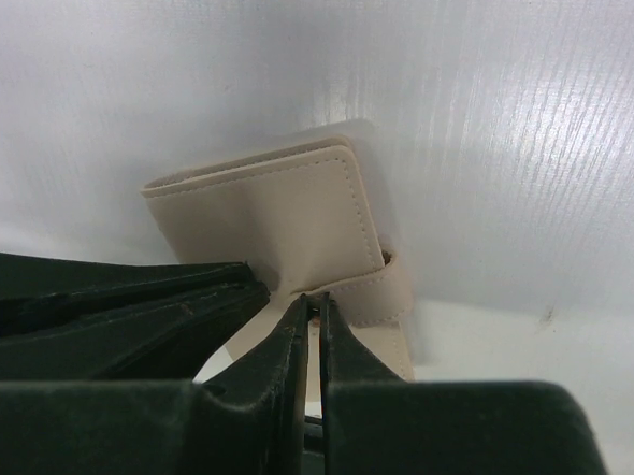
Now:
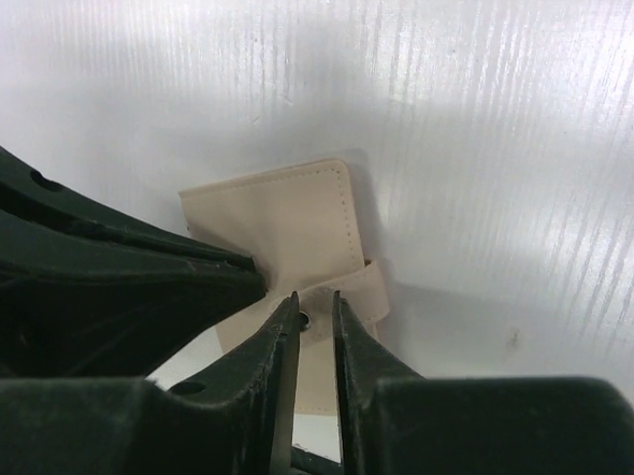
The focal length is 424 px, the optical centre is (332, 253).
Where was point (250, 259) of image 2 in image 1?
[246, 265]
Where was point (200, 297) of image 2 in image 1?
[205, 330]
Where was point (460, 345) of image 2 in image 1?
[490, 323]
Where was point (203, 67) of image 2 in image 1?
[138, 18]
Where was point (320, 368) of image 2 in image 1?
hidden
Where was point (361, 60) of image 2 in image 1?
[363, 3]
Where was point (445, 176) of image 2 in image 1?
[477, 152]
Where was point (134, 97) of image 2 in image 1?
[48, 63]
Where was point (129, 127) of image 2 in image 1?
[52, 103]
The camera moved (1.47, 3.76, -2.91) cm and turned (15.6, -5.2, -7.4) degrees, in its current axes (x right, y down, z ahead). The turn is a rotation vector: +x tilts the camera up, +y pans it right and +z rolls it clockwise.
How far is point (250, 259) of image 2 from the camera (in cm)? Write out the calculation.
Match in image 1: (246, 265)
Lens distortion: small
Corrected for the turn = (246, 265) rotated by (-15.6, 5.2, 7.4) degrees = (274, 374)
Shift in y = 374 - 259 = 115 px
Pixels from centre = 374 - 253 = 121 px
Depth = (focal length * move down - pixels from centre * move ahead) / shift = (424 * 3.76 - 121 * (-2.91)) / 115 = (1594.24 - (-352.11)) / 115 = 1946.35 / 115 = 16.9 cm
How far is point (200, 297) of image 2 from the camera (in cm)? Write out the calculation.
Match in image 1: (205, 330)
Lens distortion: small
Corrected for the turn = (205, 330) rotated by (-15.6, 5.2, 7.4) degrees = (220, 438)
Shift in y = 438 - 297 = 141 px
Pixels from centre = 438 - 253 = 185 px
Depth = (focal length * move down - pixels from centre * move ahead) / shift = (424 * 3.76 - 185 * (-2.91)) / 141 = (1594.24 - (-538.35)) / 141 = 2132.59 / 141 = 15.1 cm
